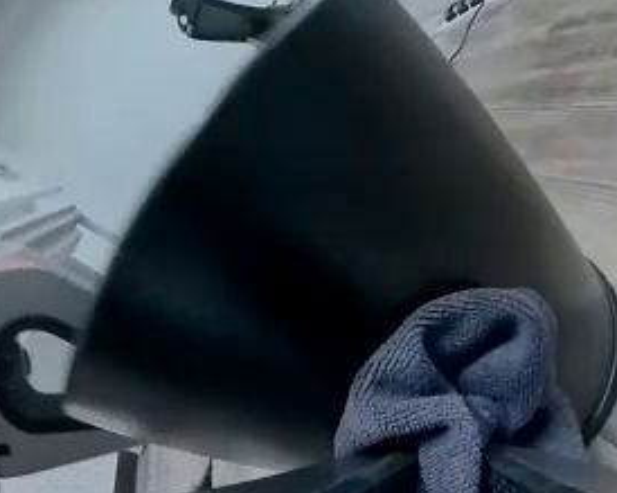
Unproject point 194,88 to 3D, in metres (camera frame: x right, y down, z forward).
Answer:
(-1.170, -1.508, 3.425)

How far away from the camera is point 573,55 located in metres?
0.361

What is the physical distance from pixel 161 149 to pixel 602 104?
378.8 centimetres

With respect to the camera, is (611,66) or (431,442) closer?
(431,442)

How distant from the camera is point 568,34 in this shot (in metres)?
0.397

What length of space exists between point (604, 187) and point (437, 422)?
28.5cm

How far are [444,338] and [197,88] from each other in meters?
3.851

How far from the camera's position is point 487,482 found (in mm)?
75

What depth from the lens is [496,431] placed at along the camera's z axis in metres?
0.083

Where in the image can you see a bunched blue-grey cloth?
(460, 372)

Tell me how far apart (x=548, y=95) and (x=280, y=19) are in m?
2.113

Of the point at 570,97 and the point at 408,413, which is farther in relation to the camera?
the point at 570,97

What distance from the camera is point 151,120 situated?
3.444m

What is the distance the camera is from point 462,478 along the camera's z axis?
77 mm

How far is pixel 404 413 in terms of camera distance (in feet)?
0.300

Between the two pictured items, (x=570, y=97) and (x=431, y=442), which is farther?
(x=570, y=97)

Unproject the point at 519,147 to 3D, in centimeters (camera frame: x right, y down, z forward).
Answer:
(24.6, -13.1, 35.9)

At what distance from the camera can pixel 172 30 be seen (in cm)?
322.7
